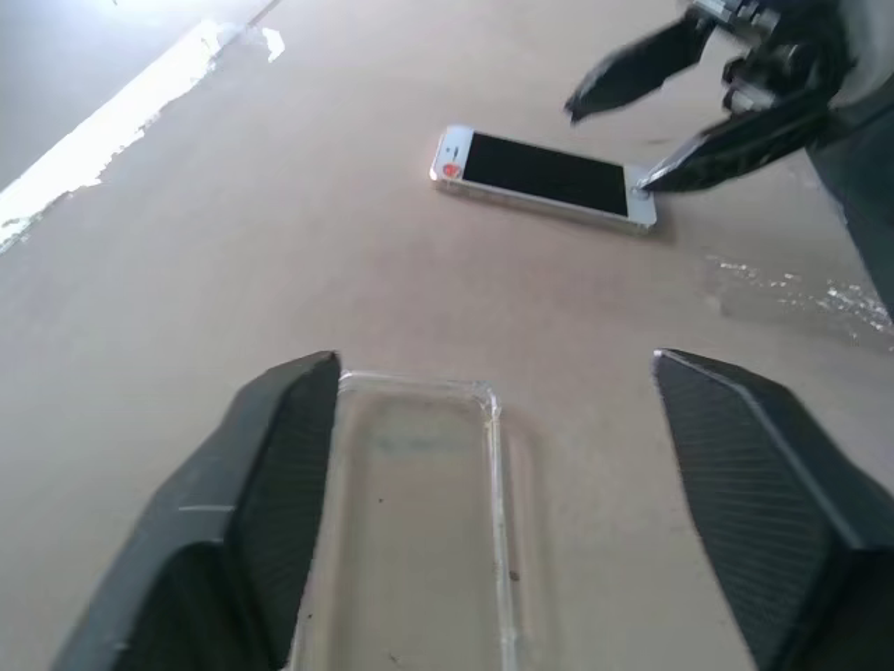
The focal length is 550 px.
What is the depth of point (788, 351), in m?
0.25
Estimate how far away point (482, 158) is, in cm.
29.9
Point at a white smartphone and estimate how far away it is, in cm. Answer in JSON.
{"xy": [477, 164], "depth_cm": 29.5}
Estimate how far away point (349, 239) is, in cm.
25.3
